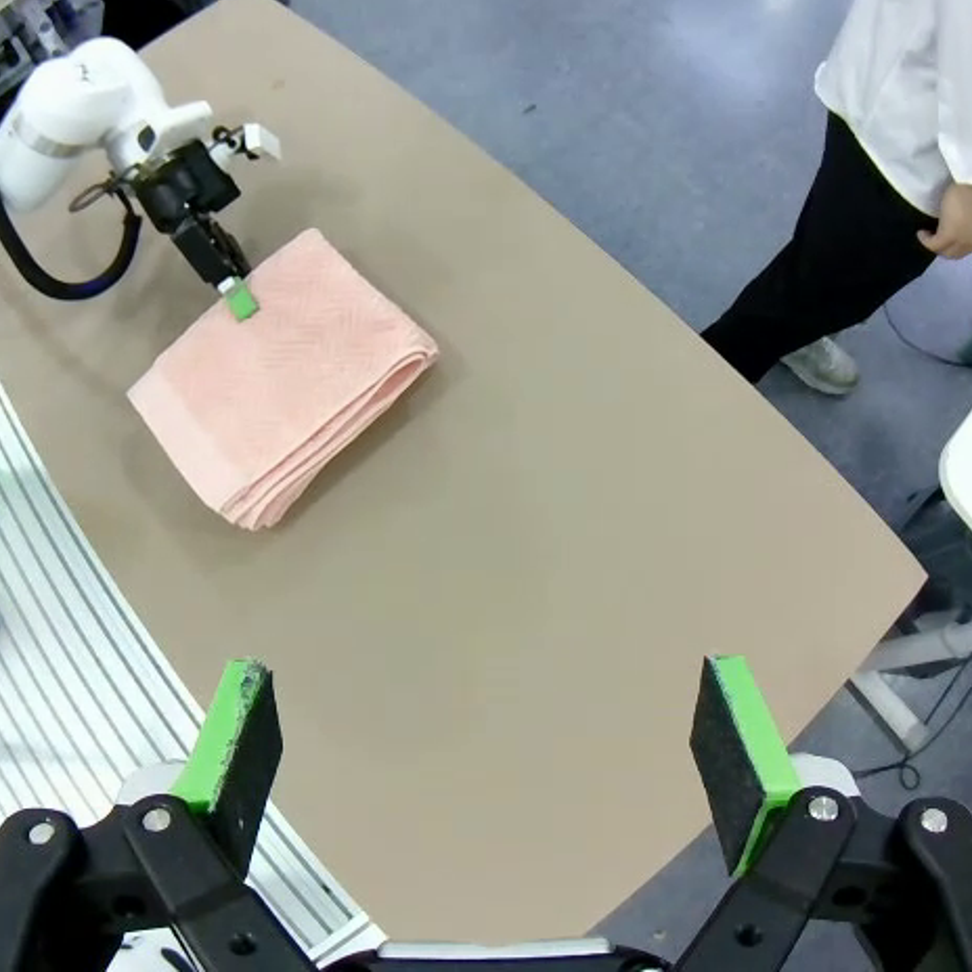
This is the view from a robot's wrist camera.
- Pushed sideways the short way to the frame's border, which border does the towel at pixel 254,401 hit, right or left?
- Left.
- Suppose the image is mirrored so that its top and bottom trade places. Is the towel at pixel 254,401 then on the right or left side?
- Left.
